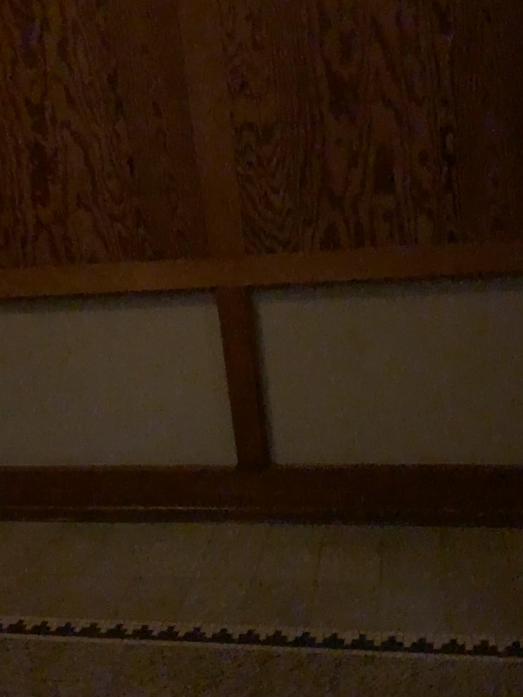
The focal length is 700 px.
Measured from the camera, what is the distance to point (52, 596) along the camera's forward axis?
2.24m

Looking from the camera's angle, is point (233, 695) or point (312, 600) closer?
point (233, 695)

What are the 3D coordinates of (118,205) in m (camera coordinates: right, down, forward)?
(-0.46, -0.46, 2.26)

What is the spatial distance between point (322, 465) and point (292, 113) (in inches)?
46.3

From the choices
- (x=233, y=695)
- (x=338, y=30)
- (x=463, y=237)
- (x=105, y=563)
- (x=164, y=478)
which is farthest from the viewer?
(x=164, y=478)

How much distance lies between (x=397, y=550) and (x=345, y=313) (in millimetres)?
806

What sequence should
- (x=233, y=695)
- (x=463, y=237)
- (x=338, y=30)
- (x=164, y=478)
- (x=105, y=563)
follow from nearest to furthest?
1. (x=233, y=695)
2. (x=338, y=30)
3. (x=463, y=237)
4. (x=105, y=563)
5. (x=164, y=478)

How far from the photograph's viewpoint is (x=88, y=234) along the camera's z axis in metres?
2.31

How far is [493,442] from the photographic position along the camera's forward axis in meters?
2.31

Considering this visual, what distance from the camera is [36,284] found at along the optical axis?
2424 mm

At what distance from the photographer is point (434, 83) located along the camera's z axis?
1.95 metres

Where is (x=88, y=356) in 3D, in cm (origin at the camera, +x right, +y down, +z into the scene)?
(-61, 3, 250)

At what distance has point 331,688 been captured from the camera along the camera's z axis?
178 centimetres

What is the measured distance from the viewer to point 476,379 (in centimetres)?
225

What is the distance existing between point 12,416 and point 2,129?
1032mm

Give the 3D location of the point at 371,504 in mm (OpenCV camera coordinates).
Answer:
(385, 546, 2432)

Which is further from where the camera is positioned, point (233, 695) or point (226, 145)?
point (226, 145)

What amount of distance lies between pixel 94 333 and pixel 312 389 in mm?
782

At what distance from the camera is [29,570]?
2398 millimetres

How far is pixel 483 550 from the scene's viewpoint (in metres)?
2.25

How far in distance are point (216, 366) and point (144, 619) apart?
840 mm

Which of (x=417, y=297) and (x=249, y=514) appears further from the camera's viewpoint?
(x=249, y=514)

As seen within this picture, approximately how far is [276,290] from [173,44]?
2.58ft
